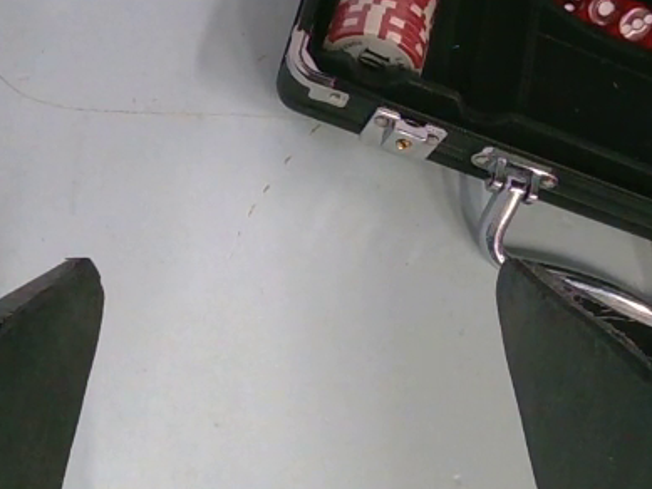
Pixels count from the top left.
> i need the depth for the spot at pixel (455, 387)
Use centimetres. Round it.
28 centimetres
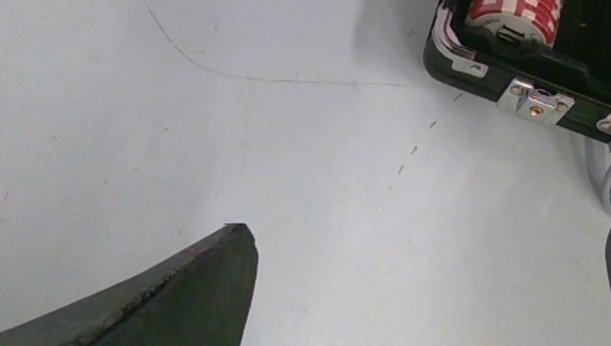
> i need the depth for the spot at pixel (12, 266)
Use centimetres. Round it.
25 centimetres
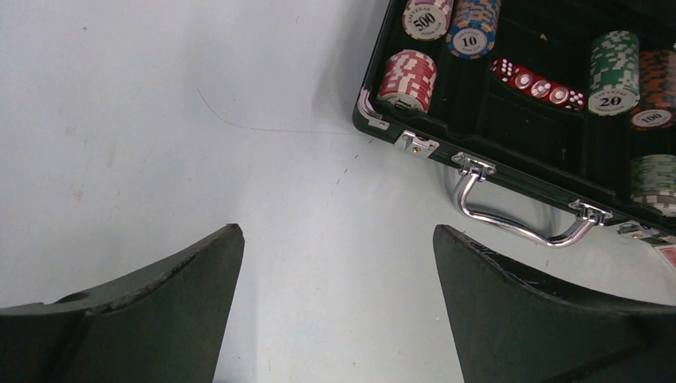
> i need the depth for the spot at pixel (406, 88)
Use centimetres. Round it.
24 centimetres
